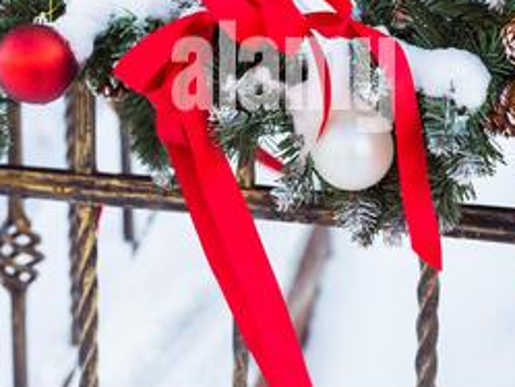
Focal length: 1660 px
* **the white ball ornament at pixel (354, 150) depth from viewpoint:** 1014 millimeters.
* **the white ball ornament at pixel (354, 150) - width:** 52 millimeters.
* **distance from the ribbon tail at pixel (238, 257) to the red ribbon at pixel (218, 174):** 55 millimeters.
